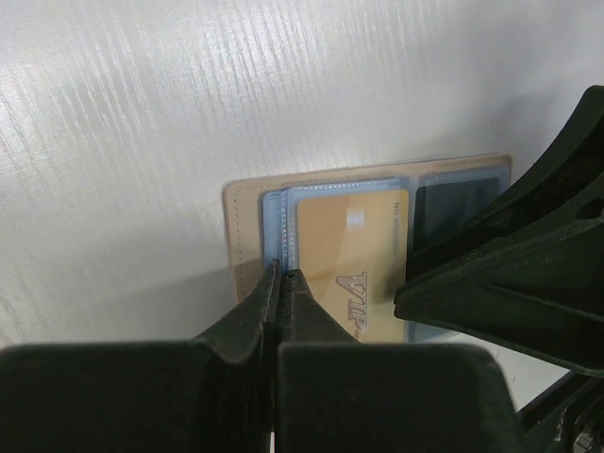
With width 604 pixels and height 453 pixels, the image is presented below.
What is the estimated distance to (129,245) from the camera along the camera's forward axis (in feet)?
0.42

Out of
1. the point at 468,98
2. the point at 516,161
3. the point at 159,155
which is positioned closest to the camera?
the point at 159,155

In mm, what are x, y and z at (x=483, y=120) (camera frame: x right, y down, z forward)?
(93, -57, 189)

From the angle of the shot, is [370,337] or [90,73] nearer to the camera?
[90,73]

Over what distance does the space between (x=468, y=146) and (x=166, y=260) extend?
6.11 inches

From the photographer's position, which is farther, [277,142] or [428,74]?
[428,74]

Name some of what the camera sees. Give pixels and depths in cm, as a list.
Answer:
- black card (453,200): 18.4 cm
- orange-gold card (347,247): 15.9 cm

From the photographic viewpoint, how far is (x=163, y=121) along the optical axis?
124 mm

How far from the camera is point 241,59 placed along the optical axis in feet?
0.43

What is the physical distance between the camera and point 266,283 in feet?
0.41

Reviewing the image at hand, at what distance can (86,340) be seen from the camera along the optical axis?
129 mm

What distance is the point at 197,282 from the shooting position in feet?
0.47

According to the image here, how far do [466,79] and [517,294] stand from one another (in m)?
0.10

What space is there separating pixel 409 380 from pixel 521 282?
13.3 cm

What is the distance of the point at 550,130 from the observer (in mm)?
215

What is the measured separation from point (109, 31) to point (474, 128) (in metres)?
0.17

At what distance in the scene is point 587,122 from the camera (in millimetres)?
146

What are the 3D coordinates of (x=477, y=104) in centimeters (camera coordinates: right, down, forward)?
(8.7, -6.4, 18.5)
